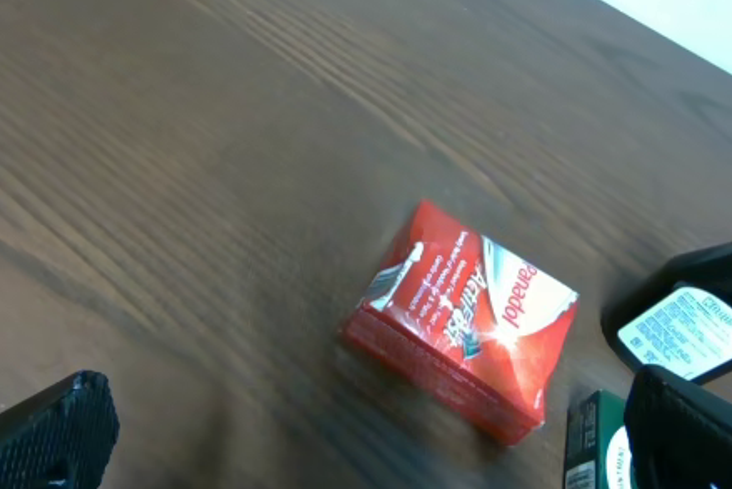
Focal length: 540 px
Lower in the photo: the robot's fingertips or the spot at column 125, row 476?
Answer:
The spot at column 125, row 476 is lower in the photo.
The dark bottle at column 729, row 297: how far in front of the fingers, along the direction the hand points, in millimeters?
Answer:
Depth-wise, along the approach, the dark bottle at column 729, row 297 lies in front of the fingers by 111 millimeters.
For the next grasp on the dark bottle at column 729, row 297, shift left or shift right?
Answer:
From the hand's current position, the dark bottle at column 729, row 297 is to the right.
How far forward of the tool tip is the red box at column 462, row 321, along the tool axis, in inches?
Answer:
For the fingertips to be even with the red box at column 462, row 321, the arm must advance 4.1 inches.
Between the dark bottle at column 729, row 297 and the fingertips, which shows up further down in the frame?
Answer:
The fingertips are further down in the frame.
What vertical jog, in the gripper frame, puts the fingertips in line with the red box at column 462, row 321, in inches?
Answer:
In the gripper's frame, the vertical correction needed to align with the red box at column 462, row 321 is 2.6 inches down.
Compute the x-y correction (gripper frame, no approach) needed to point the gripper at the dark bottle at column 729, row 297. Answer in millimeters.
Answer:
Aligning the claw with the dark bottle at column 729, row 297 in the gripper frame takes 154 millimeters right and 59 millimeters down.
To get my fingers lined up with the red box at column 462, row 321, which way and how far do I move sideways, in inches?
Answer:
The sideways correction needed to align the end effector with the red box at column 462, row 321 is 1.7 inches right.
